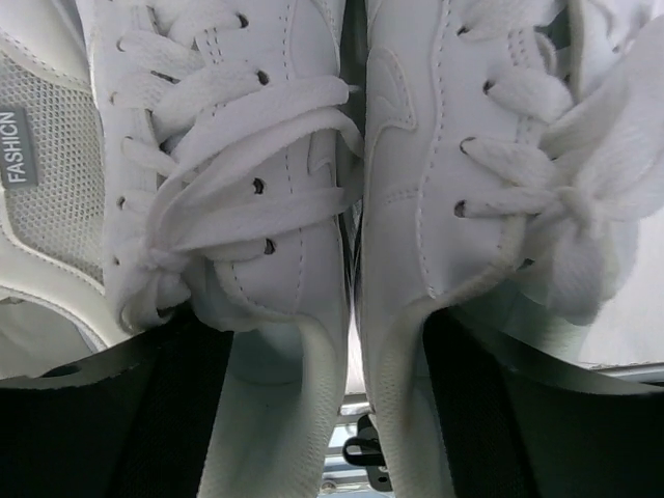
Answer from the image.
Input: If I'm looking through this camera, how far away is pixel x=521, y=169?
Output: about 78 mm
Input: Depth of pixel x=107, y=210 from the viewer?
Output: about 100 mm
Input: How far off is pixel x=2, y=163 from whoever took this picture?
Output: about 134 mm
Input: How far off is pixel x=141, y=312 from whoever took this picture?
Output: about 91 mm
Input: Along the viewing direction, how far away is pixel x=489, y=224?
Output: about 80 mm
